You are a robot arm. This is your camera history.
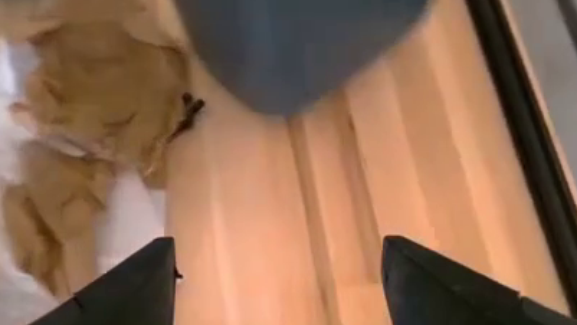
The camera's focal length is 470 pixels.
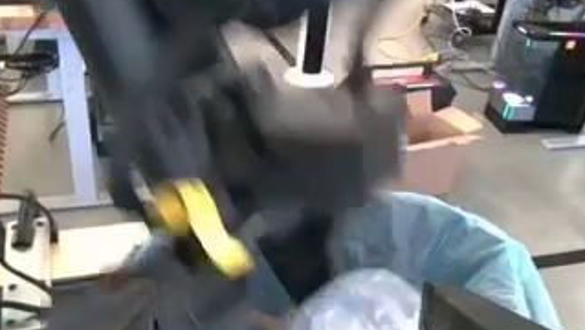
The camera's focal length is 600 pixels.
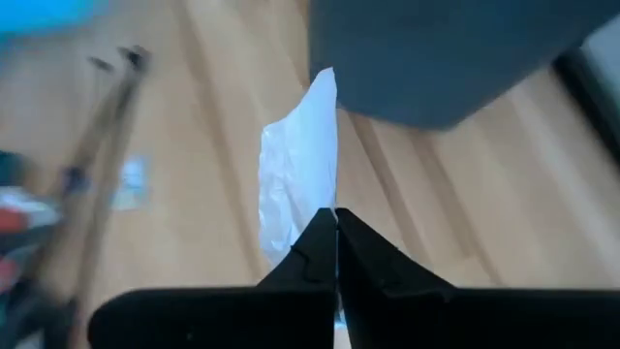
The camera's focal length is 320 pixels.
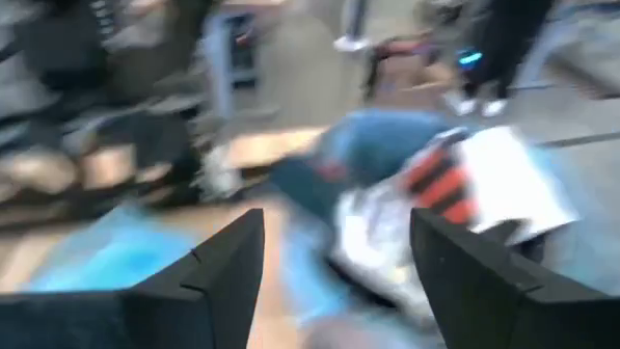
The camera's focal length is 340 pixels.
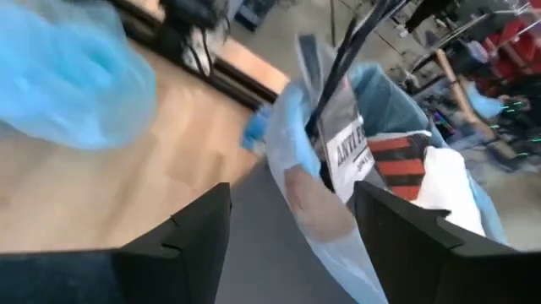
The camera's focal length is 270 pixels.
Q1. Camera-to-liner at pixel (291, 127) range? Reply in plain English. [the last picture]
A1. It's 15.4 cm away.

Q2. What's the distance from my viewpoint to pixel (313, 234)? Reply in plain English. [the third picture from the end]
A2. Roughly 8.4 cm.

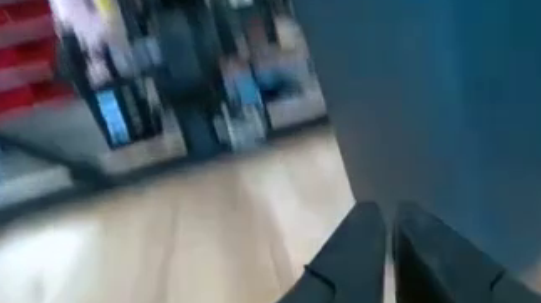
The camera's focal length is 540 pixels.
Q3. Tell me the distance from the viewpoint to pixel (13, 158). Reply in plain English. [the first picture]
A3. Close to 26.7 cm.

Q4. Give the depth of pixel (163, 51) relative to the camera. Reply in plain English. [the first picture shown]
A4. 40.6 cm.

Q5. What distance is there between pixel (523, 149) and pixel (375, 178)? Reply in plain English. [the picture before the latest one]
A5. Approximately 372.5 cm.

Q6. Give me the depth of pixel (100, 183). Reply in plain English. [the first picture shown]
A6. Roughly 31.4 cm from the viewpoint.

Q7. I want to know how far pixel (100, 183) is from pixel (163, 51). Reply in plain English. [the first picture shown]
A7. About 14.7 cm, straight-line.

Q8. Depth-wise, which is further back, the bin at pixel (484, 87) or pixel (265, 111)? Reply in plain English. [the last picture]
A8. The farther one is pixel (265, 111).

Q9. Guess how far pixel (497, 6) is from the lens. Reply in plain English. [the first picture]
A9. The camera is 47.6 cm from pixel (497, 6).

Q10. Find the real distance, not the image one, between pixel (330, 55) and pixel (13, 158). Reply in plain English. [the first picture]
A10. Straight line: 21.9 cm.

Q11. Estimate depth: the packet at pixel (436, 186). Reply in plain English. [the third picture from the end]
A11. Estimated at 29.4 cm.

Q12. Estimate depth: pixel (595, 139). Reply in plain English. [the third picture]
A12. 27.6 cm from the camera.

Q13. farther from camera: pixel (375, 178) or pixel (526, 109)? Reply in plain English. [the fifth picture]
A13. I'd go with pixel (526, 109).

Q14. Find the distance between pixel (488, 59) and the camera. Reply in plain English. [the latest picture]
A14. Close to 28.8 cm.

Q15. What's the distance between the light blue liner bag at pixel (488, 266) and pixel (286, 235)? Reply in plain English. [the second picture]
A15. Close to 11.9 cm.

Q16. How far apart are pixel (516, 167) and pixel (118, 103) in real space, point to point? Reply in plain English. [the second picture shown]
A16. The distance is about 286.6 cm.

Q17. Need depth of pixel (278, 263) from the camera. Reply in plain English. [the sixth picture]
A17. Approximately 47.1 cm.

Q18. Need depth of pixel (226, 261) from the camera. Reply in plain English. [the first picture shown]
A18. Estimated at 34.9 cm.

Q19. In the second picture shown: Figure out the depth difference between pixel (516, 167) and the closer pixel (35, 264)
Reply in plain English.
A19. Roughly 222.2 cm farther from the camera.

